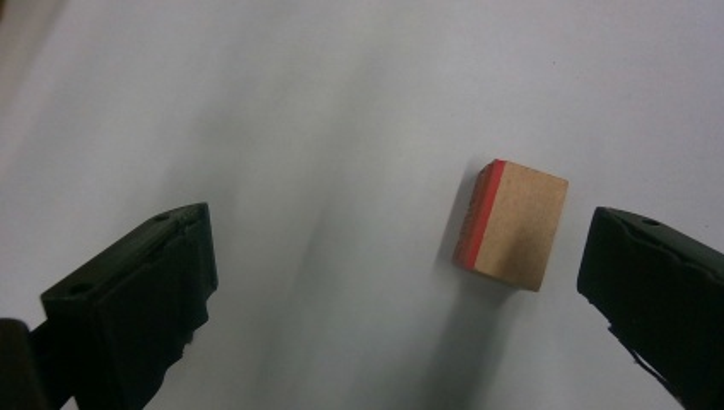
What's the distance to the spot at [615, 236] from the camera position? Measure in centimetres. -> That's 7.8 centimetres.
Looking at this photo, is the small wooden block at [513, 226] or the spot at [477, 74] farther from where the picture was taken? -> The spot at [477, 74] is deeper.
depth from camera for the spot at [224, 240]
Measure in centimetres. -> Depth: 12.8 centimetres.
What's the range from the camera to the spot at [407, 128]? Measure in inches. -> About 5.1 inches from the camera.
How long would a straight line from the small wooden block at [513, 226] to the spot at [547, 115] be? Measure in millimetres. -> Roughly 46 millimetres.
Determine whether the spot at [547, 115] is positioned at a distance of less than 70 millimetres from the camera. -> No
